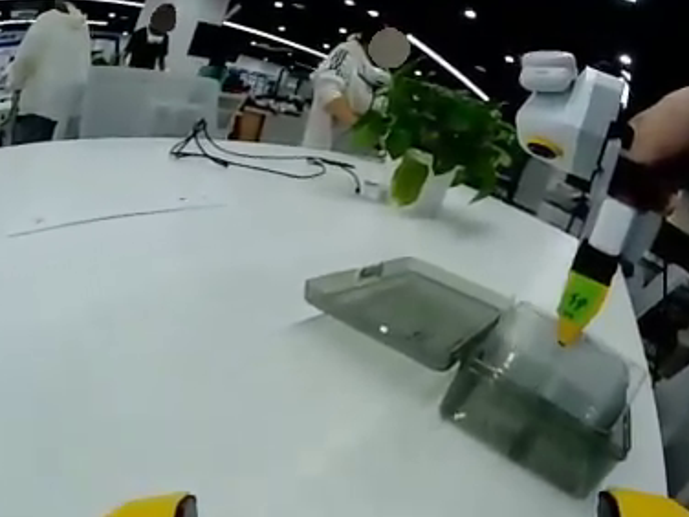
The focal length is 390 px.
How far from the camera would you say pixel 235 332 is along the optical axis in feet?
0.811

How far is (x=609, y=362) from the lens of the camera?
261mm

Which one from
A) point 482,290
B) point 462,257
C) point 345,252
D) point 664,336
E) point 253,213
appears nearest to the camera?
point 482,290

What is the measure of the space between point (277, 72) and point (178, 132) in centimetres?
519.8

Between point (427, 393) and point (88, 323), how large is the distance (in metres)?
0.231

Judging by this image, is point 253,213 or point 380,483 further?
point 253,213

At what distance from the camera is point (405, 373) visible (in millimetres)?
256

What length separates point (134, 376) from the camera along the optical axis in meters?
0.183

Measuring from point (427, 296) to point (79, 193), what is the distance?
45.7 cm

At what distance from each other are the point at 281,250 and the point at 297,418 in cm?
23.9

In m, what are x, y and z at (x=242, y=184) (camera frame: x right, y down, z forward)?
(-0.174, -0.130, 0.642)

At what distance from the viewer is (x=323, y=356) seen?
249 millimetres

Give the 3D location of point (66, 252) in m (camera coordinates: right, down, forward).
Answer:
(-0.249, -0.019, 0.282)

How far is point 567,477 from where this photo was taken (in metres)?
0.170

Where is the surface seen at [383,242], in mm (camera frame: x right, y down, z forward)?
(54, -22, 532)

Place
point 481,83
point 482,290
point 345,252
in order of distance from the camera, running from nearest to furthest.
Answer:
point 482,290, point 345,252, point 481,83

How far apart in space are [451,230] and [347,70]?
1101 millimetres

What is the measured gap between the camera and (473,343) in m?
0.237

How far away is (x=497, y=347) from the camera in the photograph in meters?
0.242

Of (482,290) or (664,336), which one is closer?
(482,290)

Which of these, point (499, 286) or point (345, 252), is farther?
point (499, 286)

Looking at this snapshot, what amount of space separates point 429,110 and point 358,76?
3.286 ft

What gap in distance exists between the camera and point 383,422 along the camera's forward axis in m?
0.203
